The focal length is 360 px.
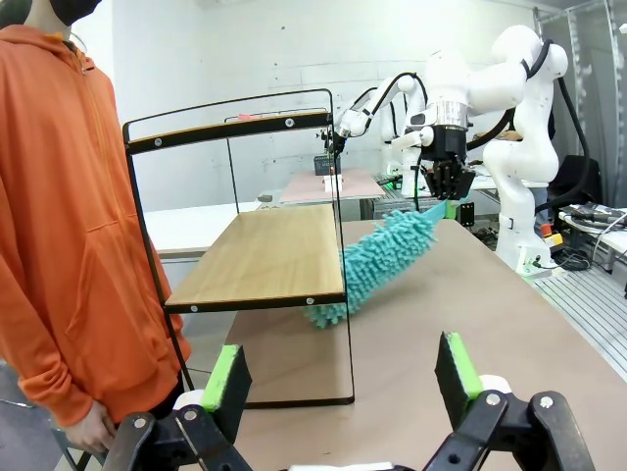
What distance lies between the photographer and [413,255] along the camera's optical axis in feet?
2.066

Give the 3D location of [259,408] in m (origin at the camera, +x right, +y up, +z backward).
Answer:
(-0.070, -0.216, -0.419)

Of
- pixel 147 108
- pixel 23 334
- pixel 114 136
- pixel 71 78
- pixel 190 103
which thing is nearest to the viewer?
pixel 23 334

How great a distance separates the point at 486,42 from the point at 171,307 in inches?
167.37

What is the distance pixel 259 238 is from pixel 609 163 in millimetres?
4001

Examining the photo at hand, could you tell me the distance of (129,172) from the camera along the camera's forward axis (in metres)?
0.322

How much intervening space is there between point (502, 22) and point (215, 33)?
3.243 m

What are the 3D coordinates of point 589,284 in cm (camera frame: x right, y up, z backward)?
(83.7, -13.1, -84.2)

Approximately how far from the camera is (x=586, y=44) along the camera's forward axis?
98.07 inches

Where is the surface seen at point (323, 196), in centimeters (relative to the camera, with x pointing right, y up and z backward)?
(5.6, 24.4, -195.6)

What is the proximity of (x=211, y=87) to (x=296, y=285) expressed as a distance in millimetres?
3590

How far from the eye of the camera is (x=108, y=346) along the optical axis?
0.468m

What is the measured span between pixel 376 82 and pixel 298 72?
0.824 m

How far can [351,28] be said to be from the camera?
324.7 centimetres

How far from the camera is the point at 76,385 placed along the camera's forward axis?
427mm

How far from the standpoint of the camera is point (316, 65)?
11.045ft

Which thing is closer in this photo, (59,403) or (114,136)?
(59,403)

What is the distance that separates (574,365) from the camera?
39.6cm

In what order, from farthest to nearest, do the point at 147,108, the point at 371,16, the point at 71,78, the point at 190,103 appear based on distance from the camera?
the point at 371,16 > the point at 190,103 > the point at 147,108 > the point at 71,78

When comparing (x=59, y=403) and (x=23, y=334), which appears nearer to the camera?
(x=23, y=334)

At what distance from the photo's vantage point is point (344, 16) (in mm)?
3203

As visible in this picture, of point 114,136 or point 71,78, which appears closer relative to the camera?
point 71,78

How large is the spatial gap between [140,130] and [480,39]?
11.746 ft
